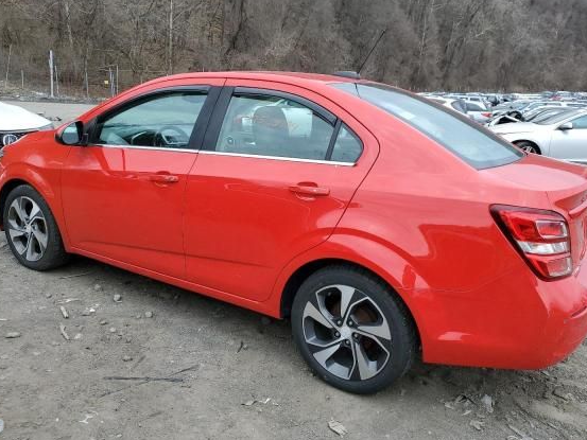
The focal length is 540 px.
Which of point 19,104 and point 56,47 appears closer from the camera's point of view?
point 19,104

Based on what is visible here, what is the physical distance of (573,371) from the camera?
3126 millimetres

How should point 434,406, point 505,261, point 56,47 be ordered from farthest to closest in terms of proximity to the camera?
point 56,47 > point 434,406 > point 505,261

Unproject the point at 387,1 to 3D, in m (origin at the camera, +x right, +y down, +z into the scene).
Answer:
(12.43, -28.77, 71.17)

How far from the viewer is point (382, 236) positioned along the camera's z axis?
8.26 ft

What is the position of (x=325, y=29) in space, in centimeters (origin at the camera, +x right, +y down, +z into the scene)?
(344, -2065, 5842)

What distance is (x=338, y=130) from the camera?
2786 mm

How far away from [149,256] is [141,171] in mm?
552

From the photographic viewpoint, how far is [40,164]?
3.93 m

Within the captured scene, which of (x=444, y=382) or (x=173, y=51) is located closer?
(x=444, y=382)

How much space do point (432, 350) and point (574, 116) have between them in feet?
34.5

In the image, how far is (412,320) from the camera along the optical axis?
2568mm

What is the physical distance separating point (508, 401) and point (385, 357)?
75 centimetres

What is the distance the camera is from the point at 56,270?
164 inches

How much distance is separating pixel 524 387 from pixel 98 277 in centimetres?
305

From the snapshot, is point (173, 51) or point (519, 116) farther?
point (173, 51)

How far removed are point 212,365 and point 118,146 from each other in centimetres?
156

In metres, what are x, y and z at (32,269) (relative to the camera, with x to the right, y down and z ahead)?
(-2.02, 0.39, 4.16)

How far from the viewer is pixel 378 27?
6813 cm

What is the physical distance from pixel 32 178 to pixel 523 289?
3410 millimetres

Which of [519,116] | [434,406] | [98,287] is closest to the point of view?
[434,406]

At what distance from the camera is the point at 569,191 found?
8.10ft

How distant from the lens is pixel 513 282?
7.59ft
